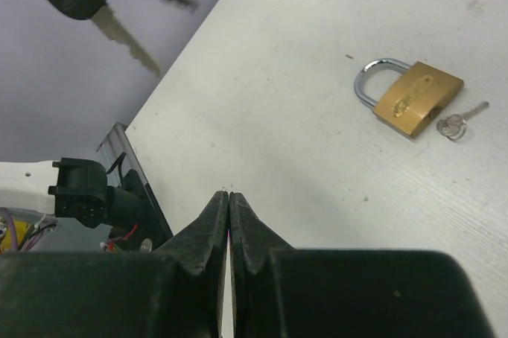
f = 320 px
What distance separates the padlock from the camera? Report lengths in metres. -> 0.305 m
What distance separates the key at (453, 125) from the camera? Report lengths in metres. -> 0.291 m
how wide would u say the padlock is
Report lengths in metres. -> 0.068 m
